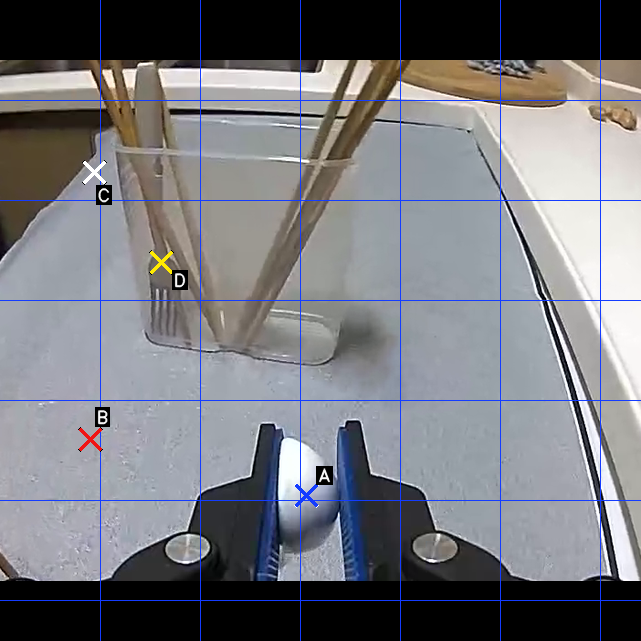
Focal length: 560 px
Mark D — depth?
Around 35.7 cm.
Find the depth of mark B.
The depth is 32.0 cm.
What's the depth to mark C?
Close to 61.4 cm.
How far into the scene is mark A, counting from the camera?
The depth is 11.3 cm.
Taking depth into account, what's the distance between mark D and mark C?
About 33.4 cm apart.
